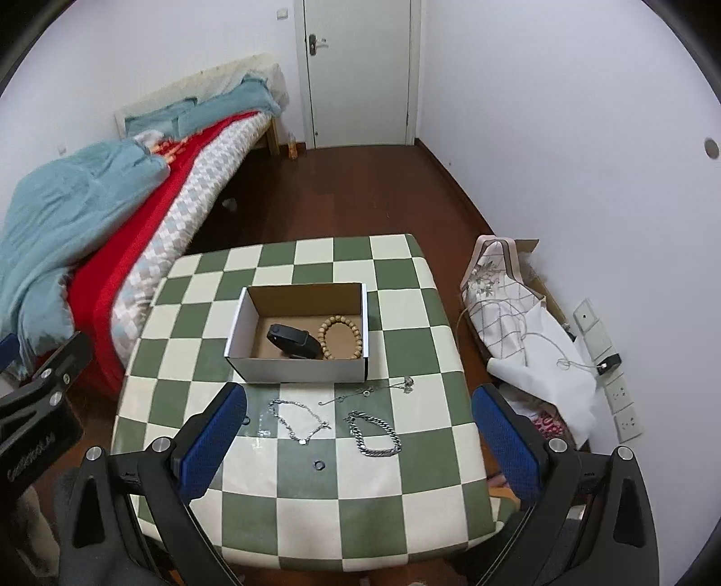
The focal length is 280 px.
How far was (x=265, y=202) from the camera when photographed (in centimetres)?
154.2

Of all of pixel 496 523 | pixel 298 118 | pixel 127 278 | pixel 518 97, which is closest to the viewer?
pixel 496 523

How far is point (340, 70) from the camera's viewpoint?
5.144 feet

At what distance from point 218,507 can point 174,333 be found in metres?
0.311

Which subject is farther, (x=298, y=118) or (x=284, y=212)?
(x=298, y=118)

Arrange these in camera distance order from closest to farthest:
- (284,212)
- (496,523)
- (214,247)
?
1. (496,523)
2. (214,247)
3. (284,212)

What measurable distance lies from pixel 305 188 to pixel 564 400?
1699mm

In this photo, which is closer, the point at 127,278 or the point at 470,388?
the point at 127,278

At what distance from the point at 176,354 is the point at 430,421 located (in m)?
0.417

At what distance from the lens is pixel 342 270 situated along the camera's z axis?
1.680ft

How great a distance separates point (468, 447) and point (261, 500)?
10.79 inches

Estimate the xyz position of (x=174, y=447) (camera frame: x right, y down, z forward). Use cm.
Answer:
(-5.5, 4.2, 6.2)

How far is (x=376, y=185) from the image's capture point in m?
1.633

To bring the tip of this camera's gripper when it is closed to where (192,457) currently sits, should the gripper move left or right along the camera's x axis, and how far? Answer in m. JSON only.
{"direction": "left", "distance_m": 0.050}

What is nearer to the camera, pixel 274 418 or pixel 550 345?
pixel 274 418

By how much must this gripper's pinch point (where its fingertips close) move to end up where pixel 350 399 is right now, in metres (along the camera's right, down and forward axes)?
(-0.012, 0.088, 0.231)

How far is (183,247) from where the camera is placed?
0.656m

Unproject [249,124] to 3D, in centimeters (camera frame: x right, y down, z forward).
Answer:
(-63.1, -106.1, 127.4)

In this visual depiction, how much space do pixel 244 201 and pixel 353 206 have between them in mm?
707

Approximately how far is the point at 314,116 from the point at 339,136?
292mm

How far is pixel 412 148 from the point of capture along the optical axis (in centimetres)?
210.1

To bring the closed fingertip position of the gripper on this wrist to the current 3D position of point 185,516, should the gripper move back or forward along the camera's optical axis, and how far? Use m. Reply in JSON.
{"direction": "back", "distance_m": 0.089}

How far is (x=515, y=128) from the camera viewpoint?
82.4 centimetres

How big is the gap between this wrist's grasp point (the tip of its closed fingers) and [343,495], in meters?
0.243

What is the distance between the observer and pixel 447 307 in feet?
3.371

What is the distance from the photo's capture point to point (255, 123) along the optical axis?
4.325 ft

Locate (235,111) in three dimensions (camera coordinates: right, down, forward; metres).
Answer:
(-0.830, -1.311, 1.394)
